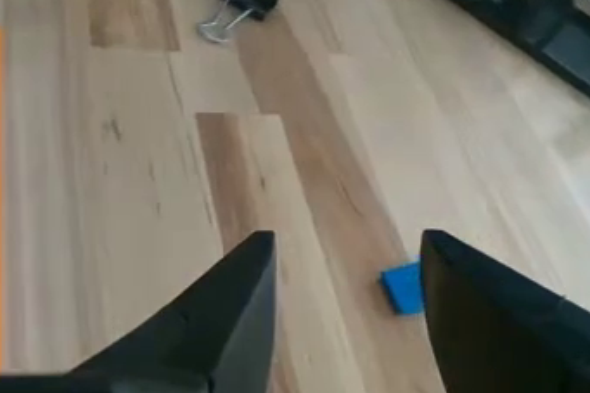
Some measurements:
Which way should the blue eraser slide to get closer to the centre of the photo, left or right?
left
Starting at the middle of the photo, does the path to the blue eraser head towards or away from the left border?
away from
